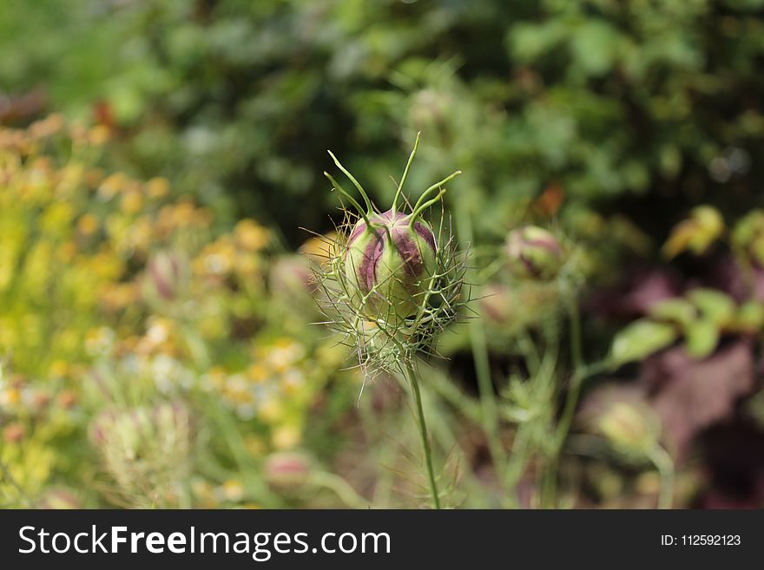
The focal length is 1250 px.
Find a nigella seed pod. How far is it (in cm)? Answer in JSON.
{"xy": [390, 275], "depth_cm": 26.0}
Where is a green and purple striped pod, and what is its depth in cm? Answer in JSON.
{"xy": [390, 264], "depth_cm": 25.8}
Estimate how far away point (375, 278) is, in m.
0.262
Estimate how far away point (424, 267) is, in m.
0.264
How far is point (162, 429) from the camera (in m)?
0.371
